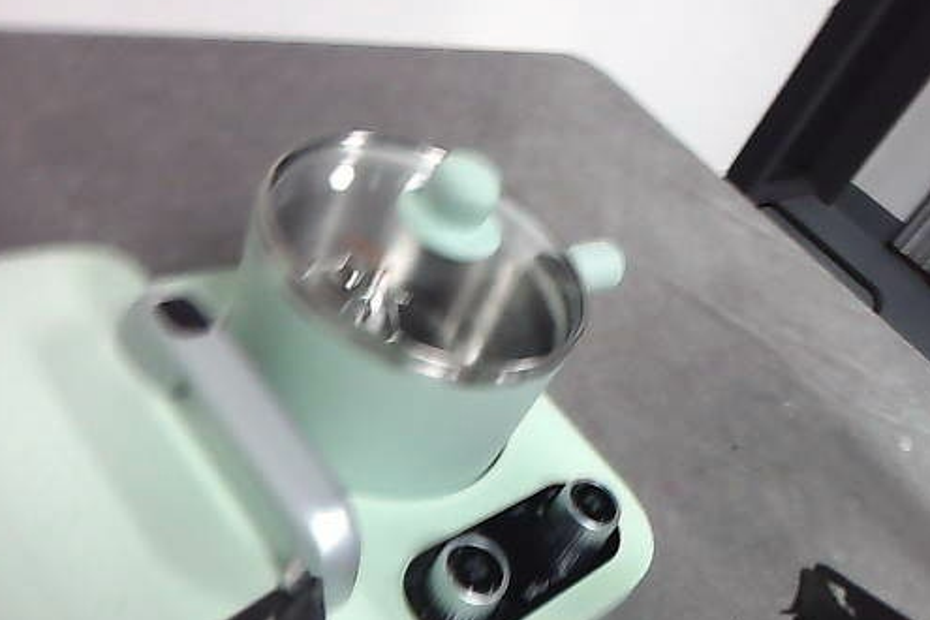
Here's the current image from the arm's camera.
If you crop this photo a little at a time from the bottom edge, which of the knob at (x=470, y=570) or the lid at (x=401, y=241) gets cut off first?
the knob
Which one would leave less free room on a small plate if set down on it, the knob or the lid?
the lid
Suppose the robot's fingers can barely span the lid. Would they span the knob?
yes
